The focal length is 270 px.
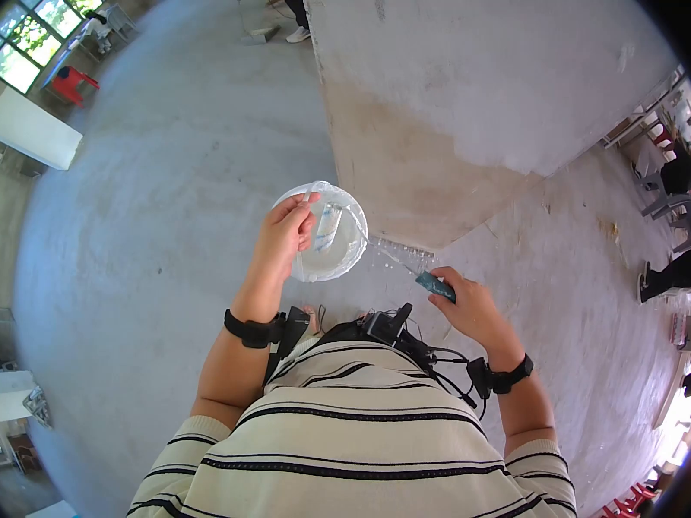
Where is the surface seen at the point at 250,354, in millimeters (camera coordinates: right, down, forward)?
(-119, 120, 305)

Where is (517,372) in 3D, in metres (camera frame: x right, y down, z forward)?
(0.251, 0.160, 0.298)

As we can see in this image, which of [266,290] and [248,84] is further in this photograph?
[248,84]

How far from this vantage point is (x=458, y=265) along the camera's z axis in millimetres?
1415

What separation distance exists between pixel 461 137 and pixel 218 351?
55.4 cm

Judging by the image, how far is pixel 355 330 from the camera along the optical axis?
0.451 meters

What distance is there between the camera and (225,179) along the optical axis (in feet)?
5.115

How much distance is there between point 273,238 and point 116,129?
8.240 feet

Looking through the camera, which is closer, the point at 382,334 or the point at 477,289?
the point at 477,289

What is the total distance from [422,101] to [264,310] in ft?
1.372

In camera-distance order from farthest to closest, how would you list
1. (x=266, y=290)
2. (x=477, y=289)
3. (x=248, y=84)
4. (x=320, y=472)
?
(x=248, y=84)
(x=477, y=289)
(x=266, y=290)
(x=320, y=472)

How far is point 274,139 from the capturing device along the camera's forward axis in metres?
1.545

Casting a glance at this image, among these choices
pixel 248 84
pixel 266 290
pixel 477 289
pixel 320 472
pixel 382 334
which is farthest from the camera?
pixel 248 84

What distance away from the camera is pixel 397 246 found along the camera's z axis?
1.415 metres

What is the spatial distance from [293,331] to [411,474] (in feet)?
0.762

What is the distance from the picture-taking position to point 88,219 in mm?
1484

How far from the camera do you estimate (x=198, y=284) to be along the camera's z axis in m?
1.460

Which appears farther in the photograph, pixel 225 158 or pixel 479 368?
pixel 225 158

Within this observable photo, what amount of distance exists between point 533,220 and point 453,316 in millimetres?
1551

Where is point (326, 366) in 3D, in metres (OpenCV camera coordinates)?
(-0.025, 0.147, 0.342)

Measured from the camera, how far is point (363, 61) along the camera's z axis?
1.082 feet

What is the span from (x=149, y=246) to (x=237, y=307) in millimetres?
1711

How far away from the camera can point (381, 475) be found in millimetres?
154
